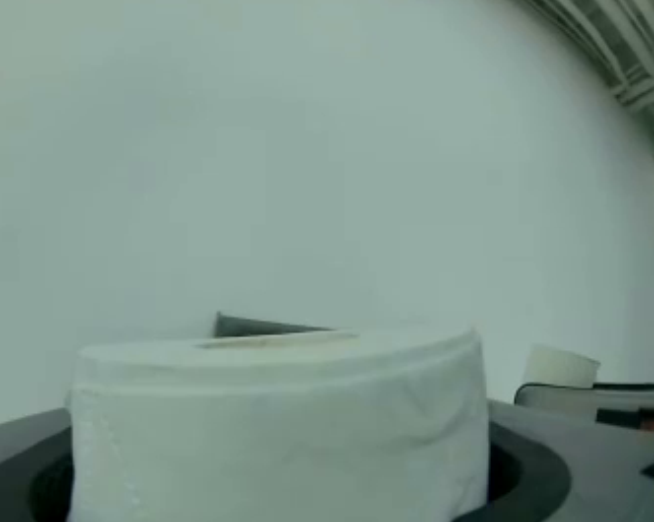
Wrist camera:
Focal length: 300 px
estimated 3D distance, pixel column 402, row 308 to the roll near column 276, row 491 (millimeters) = 448
pixel column 365, row 10 depth estimate (millimeters) = 599
the roll near column 276, row 491 distance from viewpoint (millimeters) = 55
pixel column 381, row 24 z distance from camera (millimeters) = 606
closest to lens, pixel column 166, row 99 or pixel column 389, row 109 = pixel column 166, row 99
depth at pixel column 18, row 197 (millimeters) = 279
